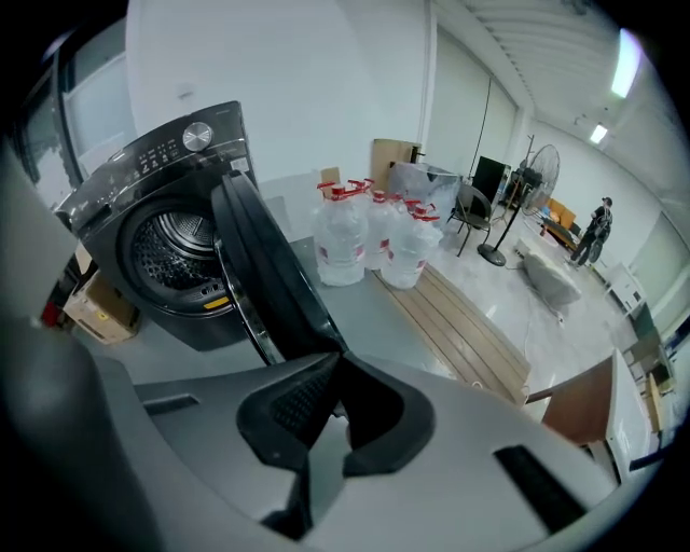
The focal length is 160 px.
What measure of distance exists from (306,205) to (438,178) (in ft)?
3.683

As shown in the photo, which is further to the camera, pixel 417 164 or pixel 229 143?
pixel 417 164

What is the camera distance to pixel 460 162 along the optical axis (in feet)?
6.702

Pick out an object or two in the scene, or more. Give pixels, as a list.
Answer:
- door (271, 275)
- dark washing machine (163, 243)

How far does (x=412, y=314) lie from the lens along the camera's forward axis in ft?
3.056

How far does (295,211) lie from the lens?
1299 mm

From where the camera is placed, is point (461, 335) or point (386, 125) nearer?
point (461, 335)

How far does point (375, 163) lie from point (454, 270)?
1324 millimetres

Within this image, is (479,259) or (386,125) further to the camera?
(479,259)

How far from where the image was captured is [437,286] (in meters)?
1.126

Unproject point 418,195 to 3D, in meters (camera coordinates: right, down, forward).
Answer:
(0.611, -0.668, 1.237)

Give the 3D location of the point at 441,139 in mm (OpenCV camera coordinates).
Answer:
(1268, -1807, 1622)

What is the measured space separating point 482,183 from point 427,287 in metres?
2.038

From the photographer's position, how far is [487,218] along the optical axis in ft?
5.035

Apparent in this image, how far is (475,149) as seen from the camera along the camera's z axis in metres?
1.981

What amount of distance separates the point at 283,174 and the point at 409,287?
1.239m

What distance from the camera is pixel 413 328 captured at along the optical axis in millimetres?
792

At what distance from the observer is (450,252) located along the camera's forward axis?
5.605ft
